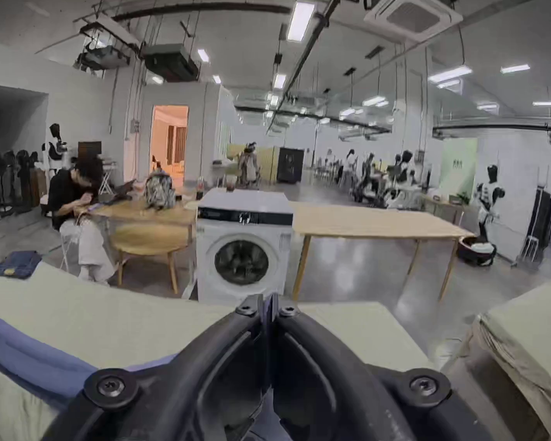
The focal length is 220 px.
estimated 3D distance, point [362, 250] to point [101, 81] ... 7.2m
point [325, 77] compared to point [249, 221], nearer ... Point [249, 221]
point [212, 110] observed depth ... 5.5m
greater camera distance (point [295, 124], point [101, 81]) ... Point [295, 124]
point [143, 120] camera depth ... 5.2m
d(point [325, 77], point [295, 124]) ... 2.4m
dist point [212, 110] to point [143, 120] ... 2.2m
